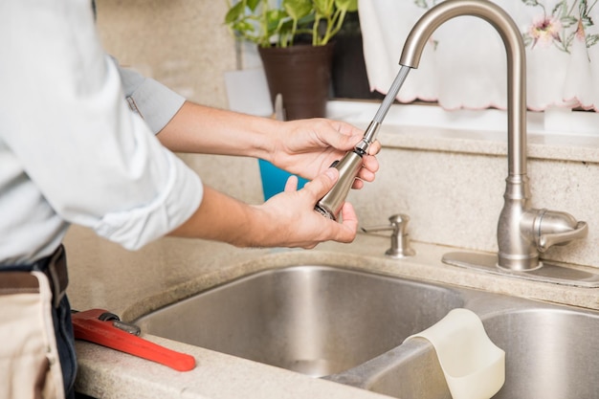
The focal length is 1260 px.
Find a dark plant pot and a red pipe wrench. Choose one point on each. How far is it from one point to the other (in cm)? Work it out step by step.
Dark plant pot: at (299, 77), depth ≈ 220.7 cm
Red pipe wrench: at (125, 340), depth ≈ 155.3 cm
Gap in the image plane ≈ 44.3 cm
Depth gap = 220.7 - 155.3 = 65.4 cm
Distance = √(gap in the image plane² + depth gap²) = √(44.3² + 65.4²) = 79.0 cm
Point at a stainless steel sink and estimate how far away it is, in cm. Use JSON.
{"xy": [305, 318], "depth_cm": 203.2}
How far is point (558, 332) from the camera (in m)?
1.774
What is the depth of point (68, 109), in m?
1.272
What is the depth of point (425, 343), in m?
1.666
